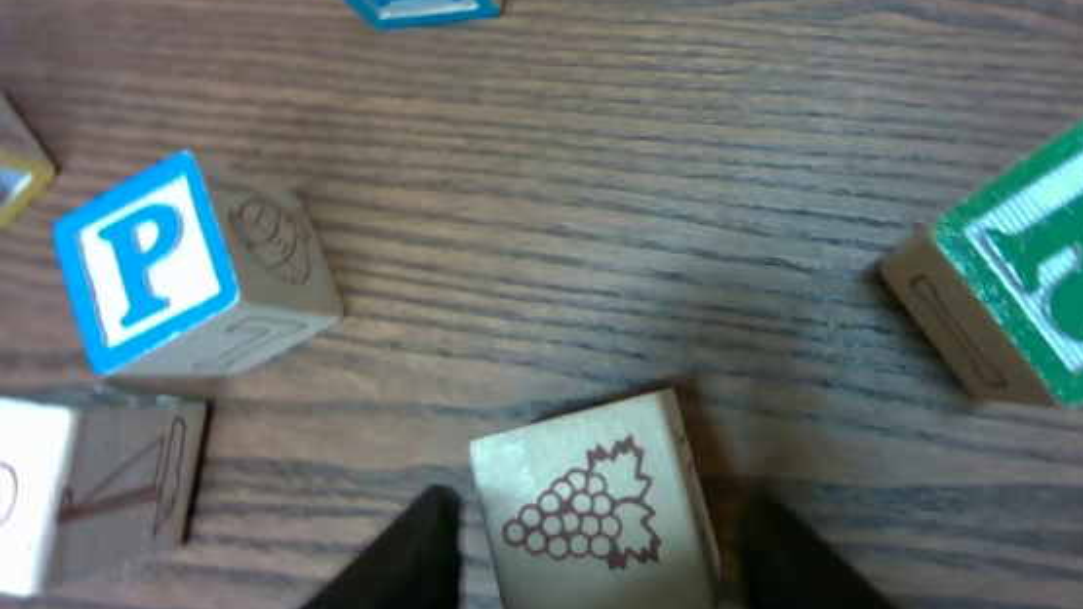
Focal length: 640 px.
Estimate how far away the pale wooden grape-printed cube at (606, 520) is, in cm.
9.0
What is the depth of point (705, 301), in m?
0.117
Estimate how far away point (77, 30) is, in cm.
15.4
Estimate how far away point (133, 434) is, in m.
0.114
